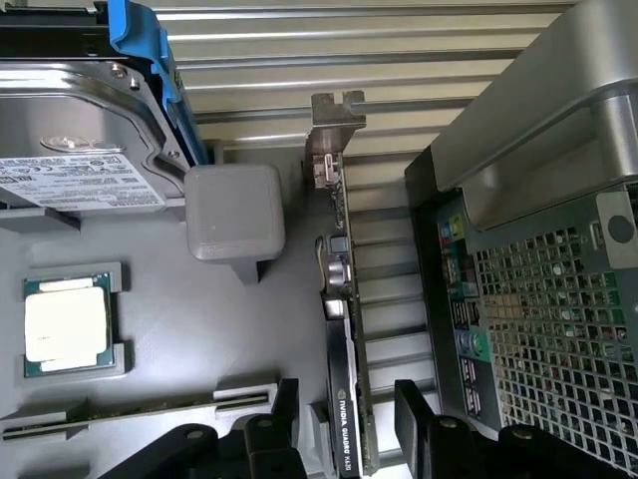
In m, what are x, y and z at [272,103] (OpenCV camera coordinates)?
(-0.032, -0.100, 0.278)

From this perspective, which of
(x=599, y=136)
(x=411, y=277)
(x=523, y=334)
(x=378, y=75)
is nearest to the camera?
(x=599, y=136)

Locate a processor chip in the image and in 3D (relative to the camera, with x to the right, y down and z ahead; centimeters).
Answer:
(65, 323), at (-14.1, 4.4, 21.6)

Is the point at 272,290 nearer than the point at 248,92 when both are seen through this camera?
Yes

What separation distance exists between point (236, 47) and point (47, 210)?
16.8cm

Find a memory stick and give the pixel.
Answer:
(140, 415)

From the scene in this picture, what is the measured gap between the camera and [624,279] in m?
0.128

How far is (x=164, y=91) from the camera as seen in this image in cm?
12.7

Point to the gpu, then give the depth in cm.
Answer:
[344,399], 17.3 cm

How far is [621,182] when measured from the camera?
126 millimetres

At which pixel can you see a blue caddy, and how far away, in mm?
[143,34], 107 mm

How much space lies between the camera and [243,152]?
263 millimetres

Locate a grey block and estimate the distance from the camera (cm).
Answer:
[234, 215], 11.4 cm

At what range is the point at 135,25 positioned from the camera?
10.5 centimetres

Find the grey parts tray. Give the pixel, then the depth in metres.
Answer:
(199, 329), 0.240 metres

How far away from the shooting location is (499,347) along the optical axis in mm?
203

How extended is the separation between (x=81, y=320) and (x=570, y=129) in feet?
0.826

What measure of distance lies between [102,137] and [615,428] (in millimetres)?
209

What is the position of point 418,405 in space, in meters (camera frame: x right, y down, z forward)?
(0.030, 0.048, 0.116)

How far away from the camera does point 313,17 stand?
293 mm

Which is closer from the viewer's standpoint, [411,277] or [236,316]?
[236,316]

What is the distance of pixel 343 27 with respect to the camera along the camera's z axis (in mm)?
296

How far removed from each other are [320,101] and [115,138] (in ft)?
0.247
